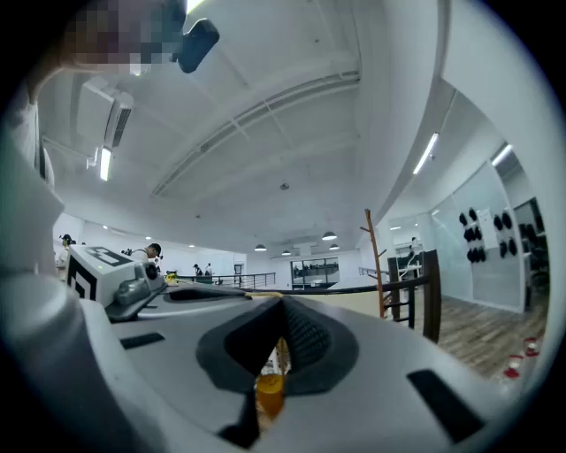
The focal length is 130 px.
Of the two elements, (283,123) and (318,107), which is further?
(283,123)

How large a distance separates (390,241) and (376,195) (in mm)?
1795

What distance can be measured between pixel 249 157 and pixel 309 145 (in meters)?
1.35

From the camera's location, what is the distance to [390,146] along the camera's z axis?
120.7 centimetres

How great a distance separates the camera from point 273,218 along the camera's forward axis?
5.44m

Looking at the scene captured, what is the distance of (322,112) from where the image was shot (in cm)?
182.3

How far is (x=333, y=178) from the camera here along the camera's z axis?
11.490 ft

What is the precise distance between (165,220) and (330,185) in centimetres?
558.5

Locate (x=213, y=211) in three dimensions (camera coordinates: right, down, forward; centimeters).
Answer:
(-276.2, -60.6, 477.6)

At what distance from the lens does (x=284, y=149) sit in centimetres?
264.8

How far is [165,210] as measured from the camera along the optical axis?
364.8 cm

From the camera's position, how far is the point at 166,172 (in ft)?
7.86

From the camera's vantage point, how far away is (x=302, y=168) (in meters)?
3.13

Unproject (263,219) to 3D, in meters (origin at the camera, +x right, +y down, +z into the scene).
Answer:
(-0.915, -0.285, 5.527)

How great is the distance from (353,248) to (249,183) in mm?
5629

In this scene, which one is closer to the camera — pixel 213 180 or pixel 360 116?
pixel 360 116

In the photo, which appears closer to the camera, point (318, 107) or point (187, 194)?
point (318, 107)
